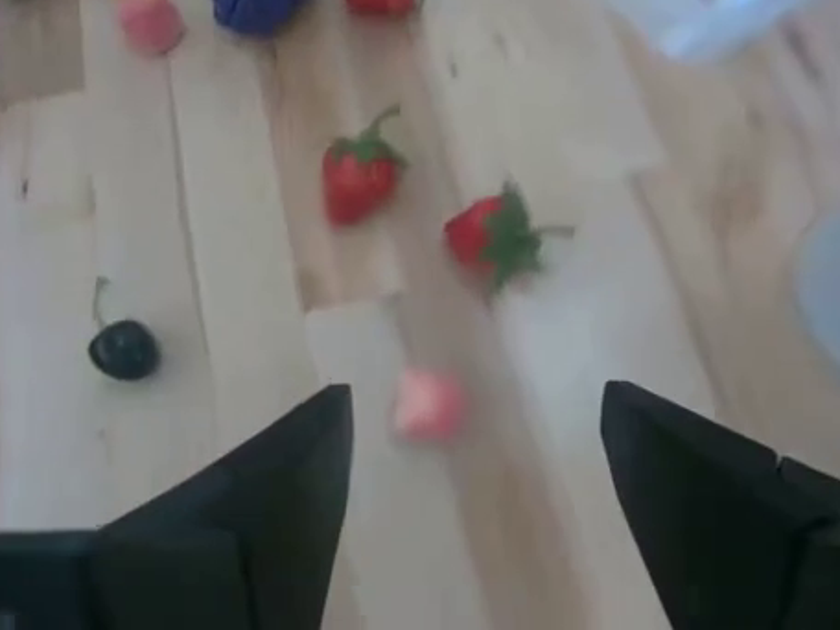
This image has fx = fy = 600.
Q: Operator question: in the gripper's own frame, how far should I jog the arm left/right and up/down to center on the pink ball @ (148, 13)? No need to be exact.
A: Left: 14 cm / up: 9 cm.
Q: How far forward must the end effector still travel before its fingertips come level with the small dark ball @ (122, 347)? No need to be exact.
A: About 12 cm.
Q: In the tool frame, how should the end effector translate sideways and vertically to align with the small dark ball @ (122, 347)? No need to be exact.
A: Left: 13 cm / down: 5 cm.
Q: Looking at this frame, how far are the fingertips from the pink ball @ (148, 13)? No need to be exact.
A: About 28 cm.
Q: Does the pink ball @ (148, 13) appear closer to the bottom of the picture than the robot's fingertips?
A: No.
